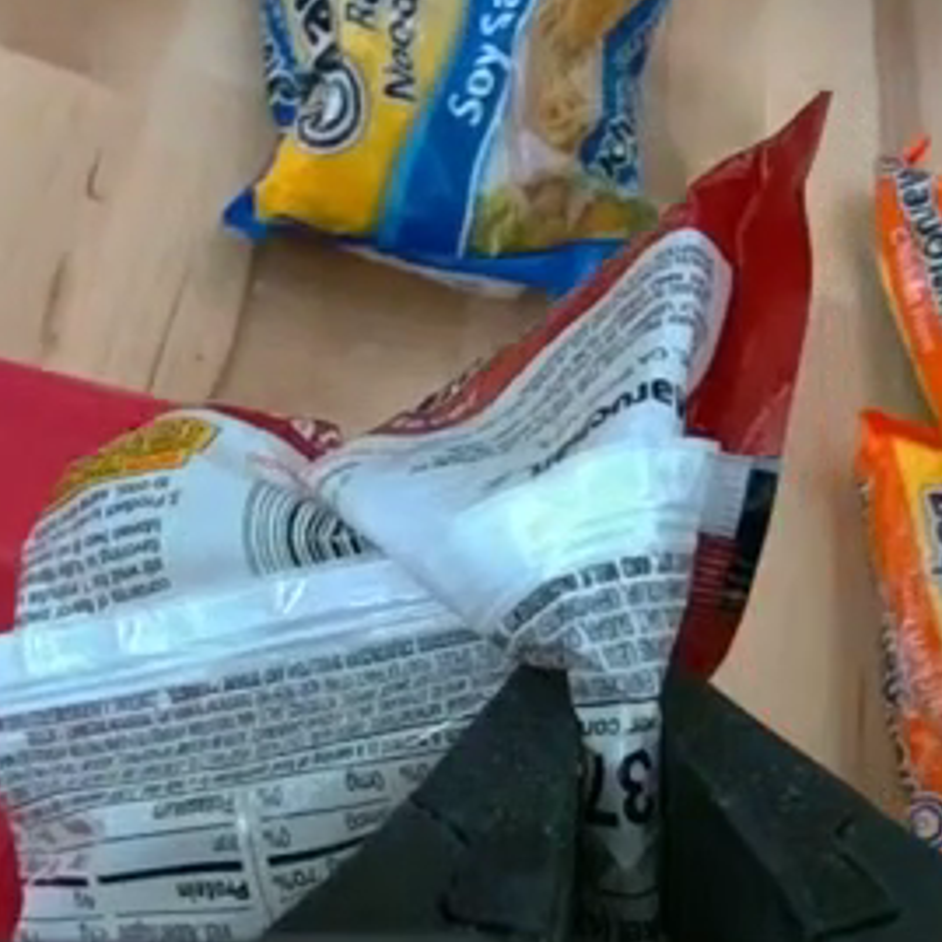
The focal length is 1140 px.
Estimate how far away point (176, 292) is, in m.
0.26
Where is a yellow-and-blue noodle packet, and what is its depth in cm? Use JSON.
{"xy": [463, 12], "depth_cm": 27.0}
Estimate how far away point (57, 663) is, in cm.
12.7
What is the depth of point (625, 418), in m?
0.11
